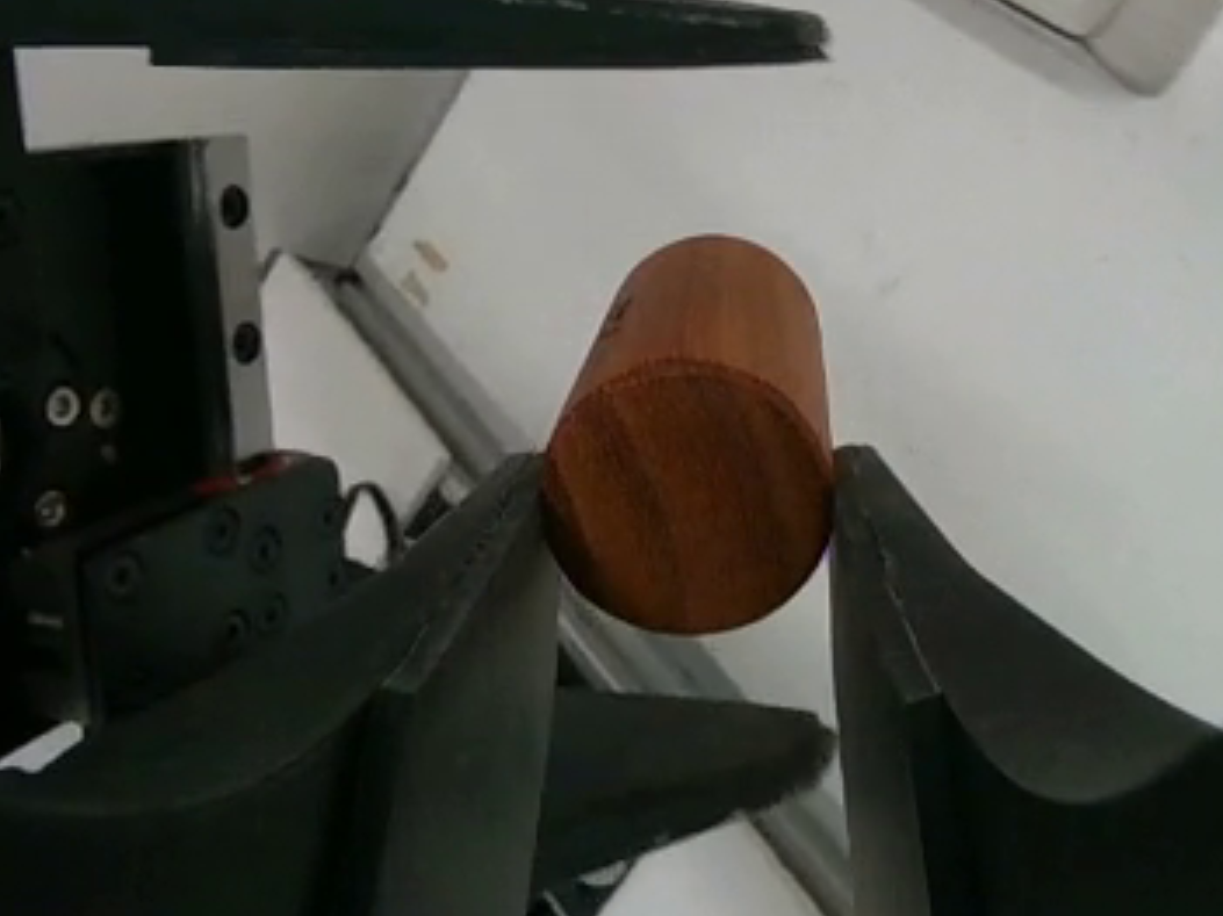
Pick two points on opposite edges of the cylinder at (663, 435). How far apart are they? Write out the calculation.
Real size ≈ 2.7 cm
Opposite edges: (552, 435), (827, 435)
Apparent size = 827 − 552 = 275 px
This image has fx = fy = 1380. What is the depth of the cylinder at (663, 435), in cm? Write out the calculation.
Depth = focal length × real size ÷ apparent size = 1380 × 2.7 ÷ 275 = 13.5 cm
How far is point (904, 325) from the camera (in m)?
0.522
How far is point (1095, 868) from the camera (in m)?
0.046
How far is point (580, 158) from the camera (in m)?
0.647
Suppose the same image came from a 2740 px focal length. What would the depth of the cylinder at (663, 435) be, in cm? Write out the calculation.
Depth = focal length × real size ÷ apparent size = 2740 × 2.7 ÷ 275 = 26.9 cm
